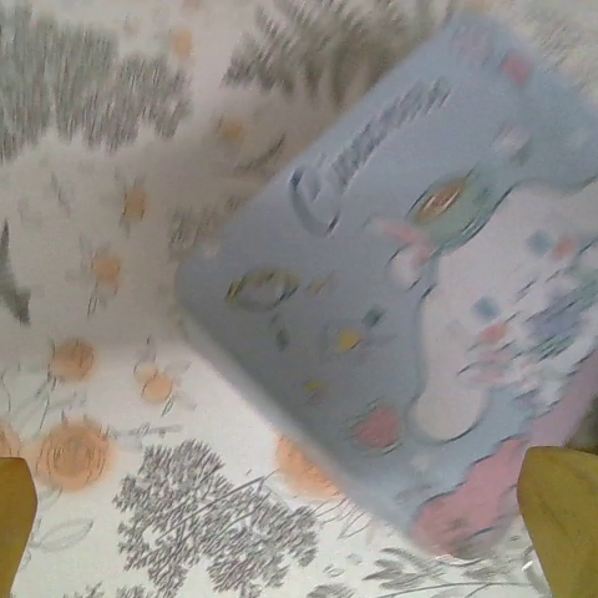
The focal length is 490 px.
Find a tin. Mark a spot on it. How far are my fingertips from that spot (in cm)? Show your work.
Where the fingertips would meet: pixel (275, 477), depth ≈ 9.4 cm
Tin: pixel (449, 274), depth ≈ 16.4 cm
Forward = object depth - fingertip depth = 16.4 - 9.4 = 7.0 cm
Right of the fingertips ≈ 6.0 cm
Down from the fingertips ≈ -4.3 cm
Total distance = sqrt(forward^2 + right^2 + down^2) = sqrt(7.0^2 + 6.0^2 + (-4.3)^2) = 10.2 cm
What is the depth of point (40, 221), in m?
0.225
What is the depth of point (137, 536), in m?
0.198
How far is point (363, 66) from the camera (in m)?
0.274
